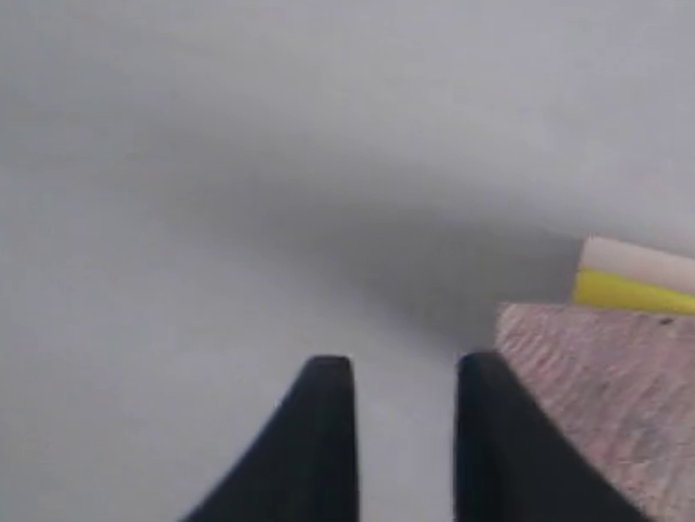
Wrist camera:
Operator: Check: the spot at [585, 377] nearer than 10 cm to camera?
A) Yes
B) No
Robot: B
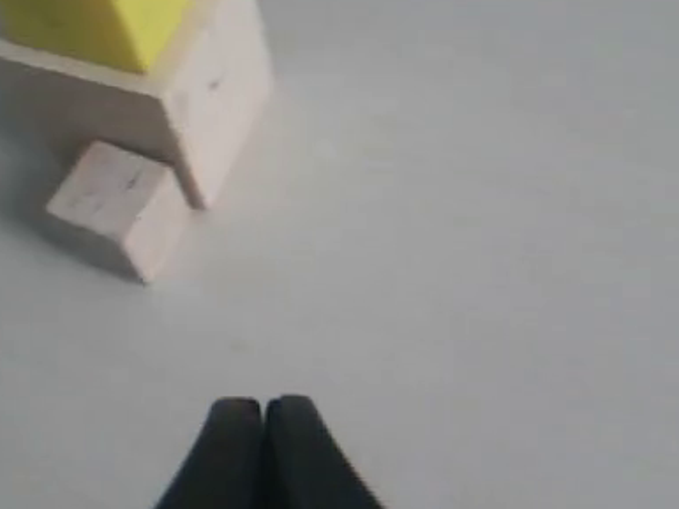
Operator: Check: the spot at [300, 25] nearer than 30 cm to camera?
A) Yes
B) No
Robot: B
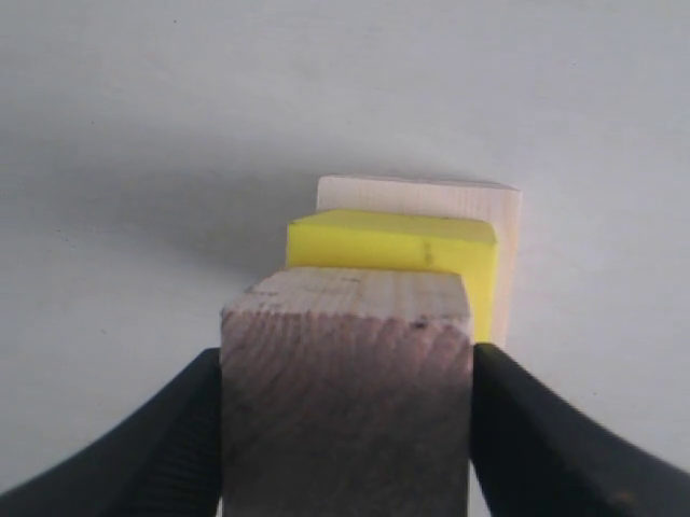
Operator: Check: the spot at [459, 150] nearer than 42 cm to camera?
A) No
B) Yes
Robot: B
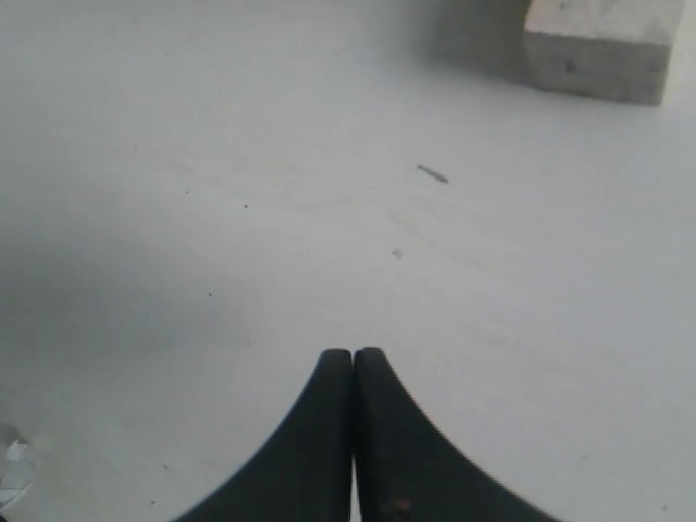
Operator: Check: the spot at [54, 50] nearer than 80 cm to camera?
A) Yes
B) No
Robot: A
